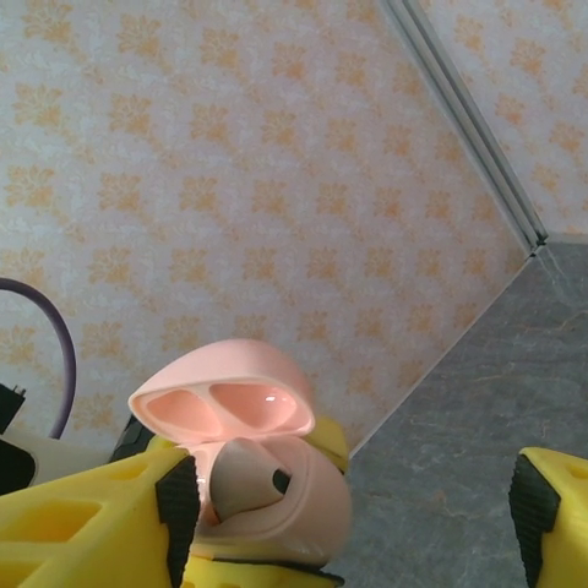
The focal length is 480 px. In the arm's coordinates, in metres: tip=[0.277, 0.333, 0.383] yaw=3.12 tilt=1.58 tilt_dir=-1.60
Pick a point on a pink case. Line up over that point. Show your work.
Pink case: pixel (234, 388)
Spot straight below the gripper: (354, 470)
Offset right in the image ≈ -0.016 m
Offset up in the image ≈ 0.013 m
Image right, in the arm's axes = (cos(yaw), sin(yaw)) = (cos(3.12), sin(3.12)) = (-1.000, 0.022)
Image up, in the arm's axes = (-sin(yaw), cos(yaw)) = (-0.022, -1.000)
Move = offset right * image right + offset up * image up = -0.016 * (-1.000, 0.022) + 0.013 * (-0.022, -1.000) = (0.016, -0.013) m
Target = tip + move = (0.277, 0.333) + (0.016, -0.013) = (0.293, 0.320) m
Distance to move = sqrt(0.016^2 + (-0.013)^2) = 0.021 m
Lined up to begin with (within 0.02 m)? 0.021 >= 0.02, so no
